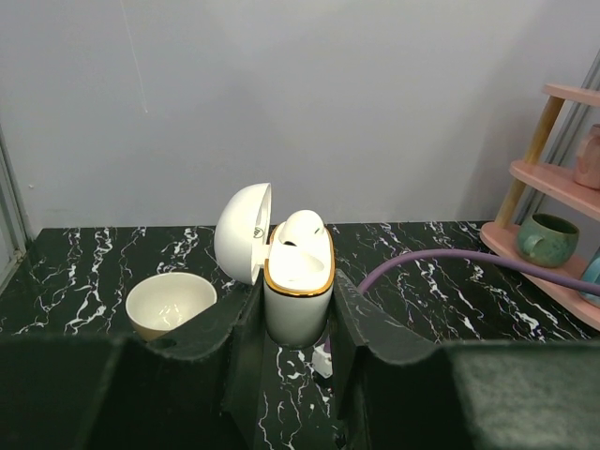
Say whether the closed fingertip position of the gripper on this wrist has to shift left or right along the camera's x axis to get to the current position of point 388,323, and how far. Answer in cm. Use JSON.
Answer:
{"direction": "right", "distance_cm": 2.3}

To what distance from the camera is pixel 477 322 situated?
24.42 inches

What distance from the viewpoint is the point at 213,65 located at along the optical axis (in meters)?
0.62

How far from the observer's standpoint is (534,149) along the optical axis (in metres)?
0.80

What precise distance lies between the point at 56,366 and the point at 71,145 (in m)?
0.72

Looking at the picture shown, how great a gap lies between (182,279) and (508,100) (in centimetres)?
78.4

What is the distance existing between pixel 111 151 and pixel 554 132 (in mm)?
997

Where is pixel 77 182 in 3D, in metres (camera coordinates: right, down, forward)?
(-0.411, -0.085, 0.665)

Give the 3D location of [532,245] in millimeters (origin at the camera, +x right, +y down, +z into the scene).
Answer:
(462, 33, 725)

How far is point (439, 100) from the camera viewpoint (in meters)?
0.77

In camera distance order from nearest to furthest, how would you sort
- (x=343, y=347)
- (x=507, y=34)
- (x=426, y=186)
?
(x=343, y=347) < (x=507, y=34) < (x=426, y=186)

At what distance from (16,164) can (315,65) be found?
551mm

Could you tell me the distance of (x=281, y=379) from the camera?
0.47 meters

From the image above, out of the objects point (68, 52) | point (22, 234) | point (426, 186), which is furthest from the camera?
point (426, 186)

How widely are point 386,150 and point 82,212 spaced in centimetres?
63.1

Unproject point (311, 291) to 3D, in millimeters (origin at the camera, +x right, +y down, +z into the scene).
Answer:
(3, 19, 109)

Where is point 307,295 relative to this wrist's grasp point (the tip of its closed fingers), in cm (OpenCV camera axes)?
(0.4, 0.1, -4.1)

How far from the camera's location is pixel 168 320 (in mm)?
501

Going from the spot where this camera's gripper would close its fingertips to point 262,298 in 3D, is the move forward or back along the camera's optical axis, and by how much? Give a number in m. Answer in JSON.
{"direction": "back", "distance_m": 0.035}

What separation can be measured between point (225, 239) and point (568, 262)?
0.88 m

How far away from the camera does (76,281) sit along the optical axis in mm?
579

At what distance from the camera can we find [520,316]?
651 millimetres

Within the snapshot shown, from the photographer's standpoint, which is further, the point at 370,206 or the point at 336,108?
the point at 370,206

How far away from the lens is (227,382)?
64 mm

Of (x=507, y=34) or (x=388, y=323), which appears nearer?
(x=388, y=323)

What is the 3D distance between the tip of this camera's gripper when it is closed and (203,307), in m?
0.39

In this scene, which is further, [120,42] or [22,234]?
[22,234]
